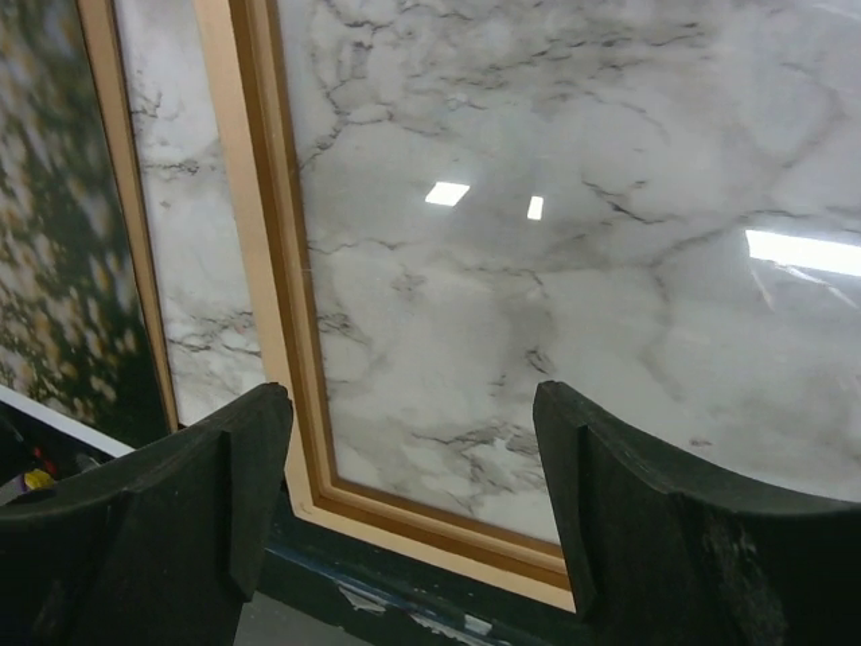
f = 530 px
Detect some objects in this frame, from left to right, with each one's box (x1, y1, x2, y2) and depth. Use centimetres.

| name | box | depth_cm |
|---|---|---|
| green floral picture | [0, 0, 167, 445] | 32.4 |
| wooden frame | [77, 0, 179, 431] | 20.9 |
| wooden frame | [195, 0, 574, 611] | 18.3 |

